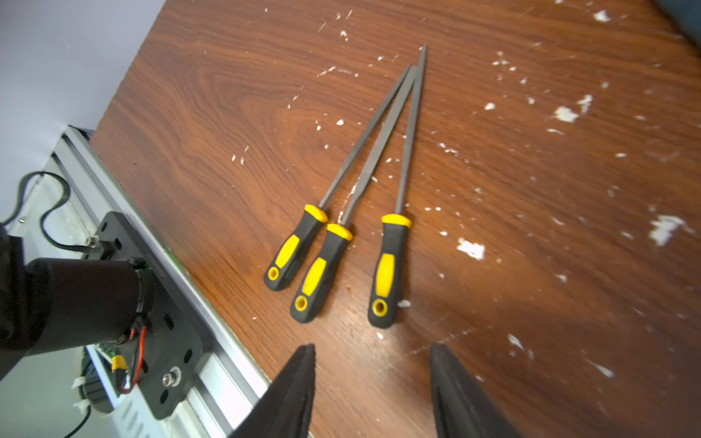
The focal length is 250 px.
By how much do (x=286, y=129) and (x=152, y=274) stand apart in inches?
6.62

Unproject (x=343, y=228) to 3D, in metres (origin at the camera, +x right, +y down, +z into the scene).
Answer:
(-0.009, 0.006, 0.165)

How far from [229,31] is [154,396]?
330mm

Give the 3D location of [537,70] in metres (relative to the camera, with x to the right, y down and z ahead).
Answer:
(0.109, -0.084, 0.148)

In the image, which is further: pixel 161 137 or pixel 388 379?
pixel 161 137

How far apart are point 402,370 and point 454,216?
8.9 cm

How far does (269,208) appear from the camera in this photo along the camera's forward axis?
19.9cm

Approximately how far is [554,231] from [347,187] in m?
0.124

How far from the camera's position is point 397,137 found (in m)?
0.172

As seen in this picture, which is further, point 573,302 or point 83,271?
point 83,271

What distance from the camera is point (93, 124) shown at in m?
0.372

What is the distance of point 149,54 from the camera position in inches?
12.62

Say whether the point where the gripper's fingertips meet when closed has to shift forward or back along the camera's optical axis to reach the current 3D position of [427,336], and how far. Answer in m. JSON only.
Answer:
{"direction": "forward", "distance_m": 0.046}

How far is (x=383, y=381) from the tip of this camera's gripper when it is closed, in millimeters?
63

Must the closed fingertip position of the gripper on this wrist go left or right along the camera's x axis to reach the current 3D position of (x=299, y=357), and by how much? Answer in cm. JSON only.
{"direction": "left", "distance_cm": 2.4}

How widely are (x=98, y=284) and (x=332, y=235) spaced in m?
0.182

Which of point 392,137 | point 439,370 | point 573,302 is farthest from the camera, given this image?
point 392,137

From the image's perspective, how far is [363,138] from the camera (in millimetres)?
178

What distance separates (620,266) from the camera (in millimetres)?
117

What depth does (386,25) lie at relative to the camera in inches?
7.67

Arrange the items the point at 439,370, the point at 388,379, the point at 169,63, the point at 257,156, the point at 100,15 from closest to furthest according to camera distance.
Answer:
the point at 439,370 < the point at 388,379 < the point at 257,156 < the point at 169,63 < the point at 100,15

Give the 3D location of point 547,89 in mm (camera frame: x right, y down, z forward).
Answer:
(111, -71, 144)

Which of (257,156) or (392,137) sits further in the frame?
(257,156)

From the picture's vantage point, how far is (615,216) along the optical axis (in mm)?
121

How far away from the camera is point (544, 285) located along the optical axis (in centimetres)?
12.6

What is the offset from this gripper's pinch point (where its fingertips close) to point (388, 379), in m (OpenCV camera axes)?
(0.013, 0.036, 0.048)

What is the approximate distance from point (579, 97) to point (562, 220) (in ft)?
0.220
